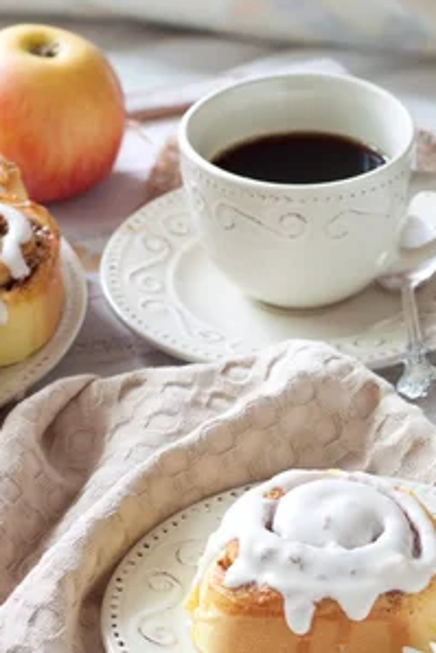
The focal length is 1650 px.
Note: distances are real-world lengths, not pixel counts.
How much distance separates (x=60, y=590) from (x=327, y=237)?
0.30 meters

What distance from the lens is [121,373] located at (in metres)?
0.96

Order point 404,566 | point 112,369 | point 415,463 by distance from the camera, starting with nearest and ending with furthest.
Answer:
1. point 404,566
2. point 415,463
3. point 112,369

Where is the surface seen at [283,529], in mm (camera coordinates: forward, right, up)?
(713, 28, -87)

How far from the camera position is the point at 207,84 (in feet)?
4.29

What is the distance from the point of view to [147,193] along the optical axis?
3.79 ft

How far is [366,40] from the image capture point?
59.9 inches

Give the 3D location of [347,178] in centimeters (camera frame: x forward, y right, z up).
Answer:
(98, 8, 9)

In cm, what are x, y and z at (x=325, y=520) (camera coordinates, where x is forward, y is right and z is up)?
(71, 5, -8)

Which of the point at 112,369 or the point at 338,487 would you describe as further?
the point at 112,369

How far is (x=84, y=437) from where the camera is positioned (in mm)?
879

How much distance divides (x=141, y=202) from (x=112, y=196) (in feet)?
0.08

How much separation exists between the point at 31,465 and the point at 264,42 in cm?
80

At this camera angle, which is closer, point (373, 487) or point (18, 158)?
point (373, 487)

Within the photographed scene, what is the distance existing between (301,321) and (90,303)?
14 cm

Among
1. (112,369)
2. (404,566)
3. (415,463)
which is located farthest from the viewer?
(112,369)

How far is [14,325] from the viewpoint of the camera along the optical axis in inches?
37.1

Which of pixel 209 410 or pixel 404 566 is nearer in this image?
pixel 404 566

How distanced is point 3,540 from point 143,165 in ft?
1.53

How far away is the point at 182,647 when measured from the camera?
28.4 inches

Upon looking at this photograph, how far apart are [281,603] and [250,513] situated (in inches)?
2.0

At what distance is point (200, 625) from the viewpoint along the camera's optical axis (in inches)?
28.0

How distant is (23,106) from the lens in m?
1.14
